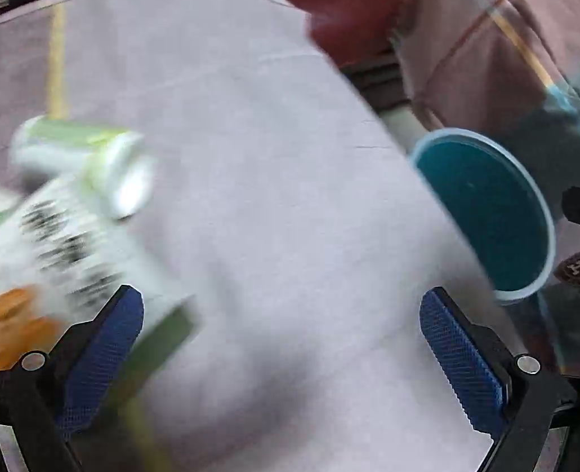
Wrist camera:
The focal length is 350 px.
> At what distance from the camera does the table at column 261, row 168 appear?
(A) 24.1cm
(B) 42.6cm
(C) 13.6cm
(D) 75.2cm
A
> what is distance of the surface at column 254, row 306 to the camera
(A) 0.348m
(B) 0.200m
B
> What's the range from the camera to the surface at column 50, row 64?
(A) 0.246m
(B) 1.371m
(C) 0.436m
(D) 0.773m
A
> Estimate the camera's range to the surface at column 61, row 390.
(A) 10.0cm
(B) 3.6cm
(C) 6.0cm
C
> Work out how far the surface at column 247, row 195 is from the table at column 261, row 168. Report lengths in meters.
0.025m
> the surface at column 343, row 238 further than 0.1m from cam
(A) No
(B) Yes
B
